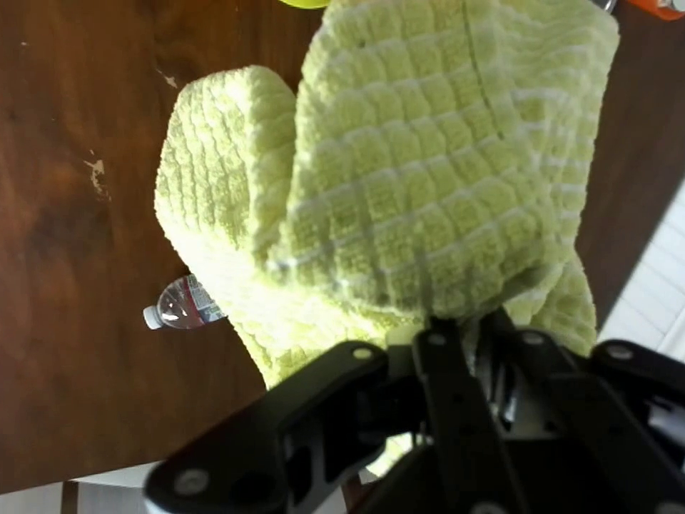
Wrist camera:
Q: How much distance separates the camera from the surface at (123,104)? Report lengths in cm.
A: about 51.9 centimetres
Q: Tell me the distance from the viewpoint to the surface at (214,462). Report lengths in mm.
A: about 88 millimetres
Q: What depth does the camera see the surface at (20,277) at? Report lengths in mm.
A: about 586 millimetres
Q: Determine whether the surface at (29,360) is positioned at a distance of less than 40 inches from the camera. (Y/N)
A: Y
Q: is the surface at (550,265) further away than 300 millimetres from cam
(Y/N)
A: N
